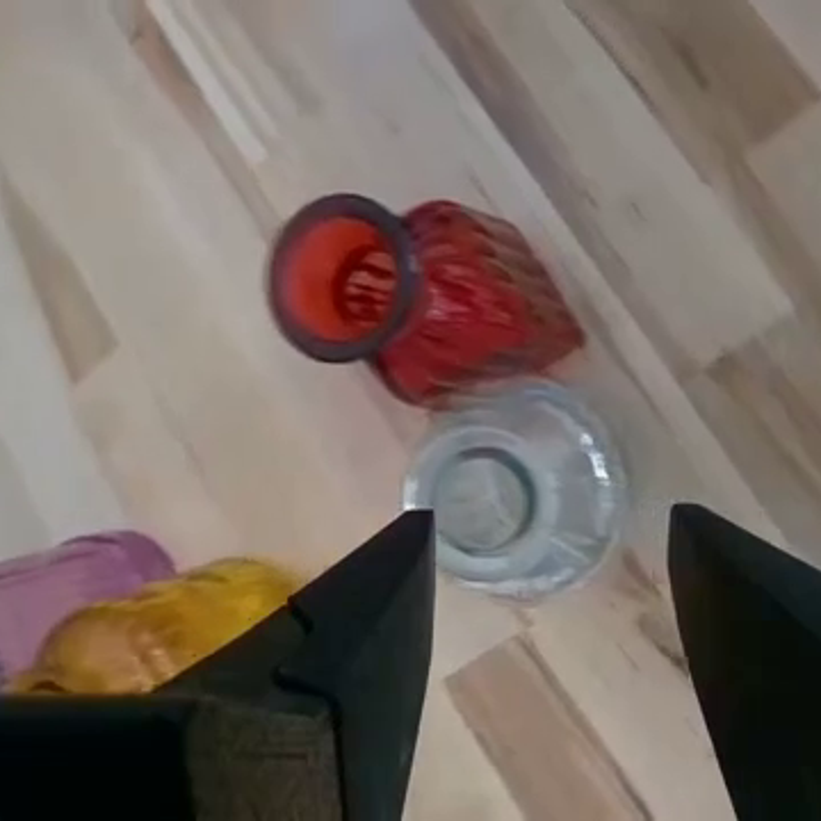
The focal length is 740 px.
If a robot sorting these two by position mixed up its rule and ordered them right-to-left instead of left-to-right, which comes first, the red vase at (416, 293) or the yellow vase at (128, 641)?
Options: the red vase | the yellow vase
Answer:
the red vase
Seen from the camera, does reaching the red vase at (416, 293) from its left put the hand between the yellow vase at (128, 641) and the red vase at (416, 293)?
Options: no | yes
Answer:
yes
